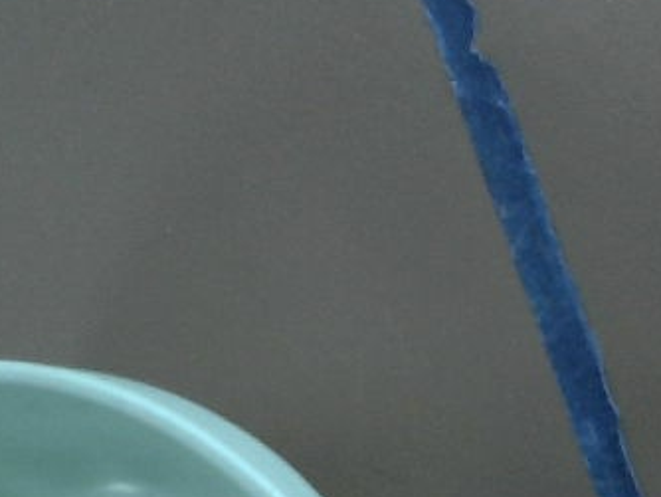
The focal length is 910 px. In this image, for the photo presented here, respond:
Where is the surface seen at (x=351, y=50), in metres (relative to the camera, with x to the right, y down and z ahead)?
(0.004, -0.041, 0.193)

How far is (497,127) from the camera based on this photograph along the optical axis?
18.6 cm

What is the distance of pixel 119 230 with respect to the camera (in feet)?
0.676

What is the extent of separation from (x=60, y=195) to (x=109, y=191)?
12 millimetres

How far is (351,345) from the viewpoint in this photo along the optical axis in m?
0.194

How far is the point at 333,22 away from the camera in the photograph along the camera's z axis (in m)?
0.193

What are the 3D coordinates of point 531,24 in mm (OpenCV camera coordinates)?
(40, -45, 184)

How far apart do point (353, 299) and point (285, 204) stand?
0.025 m

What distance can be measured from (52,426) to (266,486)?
0.145 feet

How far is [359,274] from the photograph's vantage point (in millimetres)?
194

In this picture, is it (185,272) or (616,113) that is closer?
(616,113)

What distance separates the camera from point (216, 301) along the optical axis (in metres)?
0.201

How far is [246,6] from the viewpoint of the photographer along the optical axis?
0.649ft

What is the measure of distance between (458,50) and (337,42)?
2.5 centimetres

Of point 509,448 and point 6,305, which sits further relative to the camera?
point 6,305

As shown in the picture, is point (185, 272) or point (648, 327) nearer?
point (648, 327)

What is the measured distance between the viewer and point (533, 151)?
0.606 ft

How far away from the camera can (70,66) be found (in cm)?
20.8

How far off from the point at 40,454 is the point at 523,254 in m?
0.106

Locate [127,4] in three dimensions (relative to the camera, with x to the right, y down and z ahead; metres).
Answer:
(-0.045, -0.054, 0.204)
